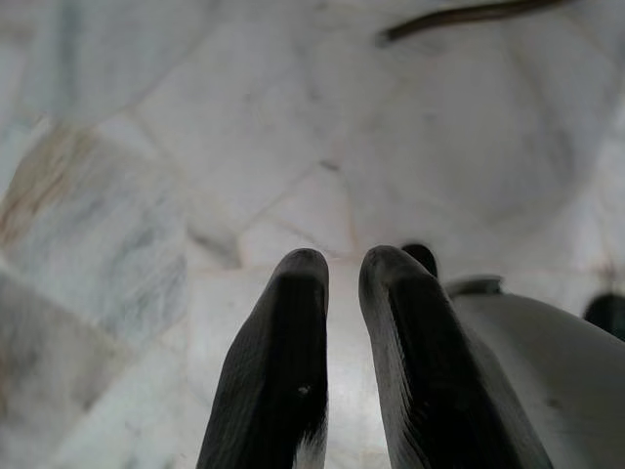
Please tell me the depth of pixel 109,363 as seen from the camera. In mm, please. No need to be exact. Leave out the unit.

733

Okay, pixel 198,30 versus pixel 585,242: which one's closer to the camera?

pixel 585,242

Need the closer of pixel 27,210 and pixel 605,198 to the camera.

pixel 605,198

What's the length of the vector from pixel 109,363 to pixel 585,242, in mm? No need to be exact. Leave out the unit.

843

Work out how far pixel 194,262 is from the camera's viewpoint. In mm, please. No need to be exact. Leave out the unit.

704

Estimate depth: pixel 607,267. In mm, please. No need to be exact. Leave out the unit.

621

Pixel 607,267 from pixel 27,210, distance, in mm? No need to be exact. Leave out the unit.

1038

